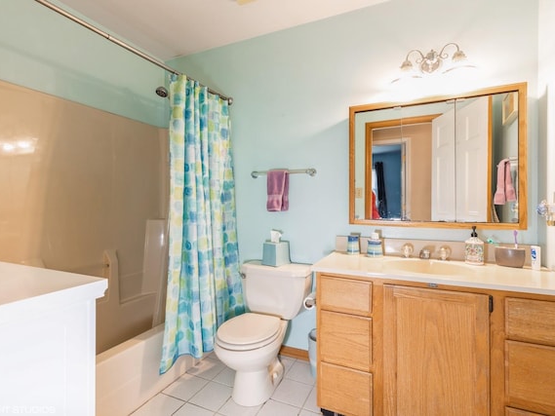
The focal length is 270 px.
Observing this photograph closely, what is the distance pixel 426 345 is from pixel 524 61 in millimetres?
1659

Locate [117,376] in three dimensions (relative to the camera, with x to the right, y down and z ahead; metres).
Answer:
(-0.86, 0.92, 1.53)

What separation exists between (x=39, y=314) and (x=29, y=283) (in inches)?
6.5

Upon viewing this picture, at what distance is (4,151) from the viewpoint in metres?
1.67

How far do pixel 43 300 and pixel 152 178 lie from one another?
2.09 metres

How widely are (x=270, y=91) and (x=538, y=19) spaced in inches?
66.0

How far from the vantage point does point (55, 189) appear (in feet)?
6.23

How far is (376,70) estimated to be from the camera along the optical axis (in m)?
1.84

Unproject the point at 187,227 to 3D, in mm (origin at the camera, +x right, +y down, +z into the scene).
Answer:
(-579, 127, 1819)

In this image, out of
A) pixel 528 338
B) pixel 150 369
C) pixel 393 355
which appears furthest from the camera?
pixel 150 369

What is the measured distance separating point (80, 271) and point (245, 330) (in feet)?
4.19

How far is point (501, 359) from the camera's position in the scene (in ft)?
3.77

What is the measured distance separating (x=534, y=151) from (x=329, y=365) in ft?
5.48

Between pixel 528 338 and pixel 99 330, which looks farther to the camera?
pixel 99 330

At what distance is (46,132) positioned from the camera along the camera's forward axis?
1.85 meters

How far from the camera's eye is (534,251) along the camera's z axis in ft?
4.62

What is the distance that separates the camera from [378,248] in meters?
1.74

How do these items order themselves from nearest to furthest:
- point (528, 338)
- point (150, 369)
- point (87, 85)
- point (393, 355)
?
point (528, 338)
point (393, 355)
point (150, 369)
point (87, 85)

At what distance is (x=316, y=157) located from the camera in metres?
2.04

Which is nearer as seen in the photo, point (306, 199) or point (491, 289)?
point (491, 289)

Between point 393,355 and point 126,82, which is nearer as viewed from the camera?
point 393,355

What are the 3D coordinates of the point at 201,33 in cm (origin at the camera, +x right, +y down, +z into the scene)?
(-60, -139, 222)

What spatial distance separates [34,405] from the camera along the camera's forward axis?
1.93 ft
